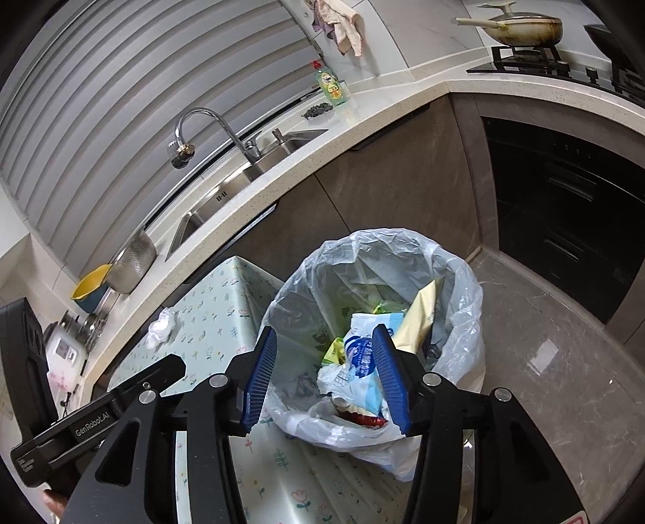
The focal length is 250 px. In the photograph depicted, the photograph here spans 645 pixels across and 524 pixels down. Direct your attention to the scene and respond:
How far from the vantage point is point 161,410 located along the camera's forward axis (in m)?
0.062

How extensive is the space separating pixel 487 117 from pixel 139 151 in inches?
51.12

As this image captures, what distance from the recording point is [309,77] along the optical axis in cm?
90.6

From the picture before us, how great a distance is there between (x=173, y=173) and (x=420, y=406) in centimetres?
117.9

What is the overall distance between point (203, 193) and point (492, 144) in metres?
1.101

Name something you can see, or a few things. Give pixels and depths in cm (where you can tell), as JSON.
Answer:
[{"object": "crumpled clear plastic wad", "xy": [161, 325]}, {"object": "pale yellow packet", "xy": [421, 310], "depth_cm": 23.7}, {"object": "grey tiled floor", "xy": [564, 363]}, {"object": "blue-and-white wet-wipe pack", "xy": [363, 355], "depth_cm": 29.7}, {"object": "floral-cloth table", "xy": [210, 323], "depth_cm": 39.0}, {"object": "translucent trash bag", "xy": [464, 298], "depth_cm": 19.5}]

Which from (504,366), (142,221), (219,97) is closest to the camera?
(504,366)

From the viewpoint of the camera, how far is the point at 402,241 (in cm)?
28.6

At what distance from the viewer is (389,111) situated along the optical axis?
51.5 cm

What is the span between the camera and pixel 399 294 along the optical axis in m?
0.362

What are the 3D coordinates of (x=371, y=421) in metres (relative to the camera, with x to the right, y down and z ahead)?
(0.059, 0.189, 0.269)

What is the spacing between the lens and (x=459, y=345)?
0.171 metres

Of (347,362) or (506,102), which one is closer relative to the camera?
(347,362)

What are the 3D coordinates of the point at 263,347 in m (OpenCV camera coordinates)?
(-0.026, 0.033, 0.101)

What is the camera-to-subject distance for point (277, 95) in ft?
2.979

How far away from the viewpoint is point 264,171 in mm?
905

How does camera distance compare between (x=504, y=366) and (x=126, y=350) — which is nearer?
(x=126, y=350)

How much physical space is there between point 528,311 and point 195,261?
112.8cm
